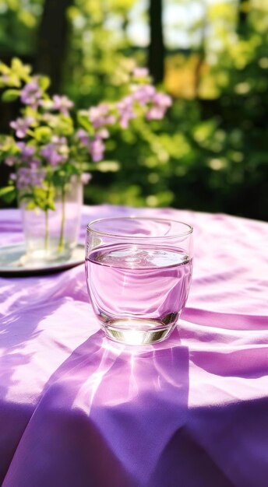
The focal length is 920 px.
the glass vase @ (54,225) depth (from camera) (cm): 98.7
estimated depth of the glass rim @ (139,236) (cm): 70.7
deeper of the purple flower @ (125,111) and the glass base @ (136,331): purple flower
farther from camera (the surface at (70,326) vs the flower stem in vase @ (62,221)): flower stem in vase @ (62,221)
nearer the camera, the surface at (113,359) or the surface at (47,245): surface at (113,359)
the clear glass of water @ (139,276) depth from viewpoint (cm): 71.2
